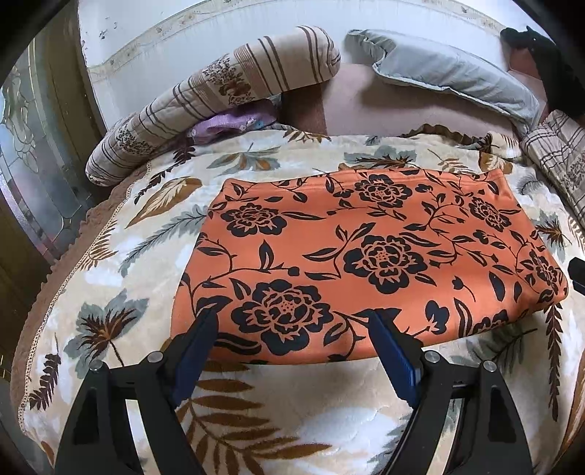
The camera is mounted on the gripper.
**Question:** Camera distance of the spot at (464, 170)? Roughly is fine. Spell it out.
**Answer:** Thirty-three centimetres

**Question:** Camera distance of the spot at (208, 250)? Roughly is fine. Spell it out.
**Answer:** Twenty-one centimetres

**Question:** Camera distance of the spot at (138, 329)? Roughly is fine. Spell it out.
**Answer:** Nineteen centimetres

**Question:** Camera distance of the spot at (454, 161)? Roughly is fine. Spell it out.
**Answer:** Thirty-seven centimetres

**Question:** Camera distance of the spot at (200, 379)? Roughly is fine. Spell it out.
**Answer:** Sixteen centimetres

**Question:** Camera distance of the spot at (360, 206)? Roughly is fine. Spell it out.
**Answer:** Twenty-six centimetres

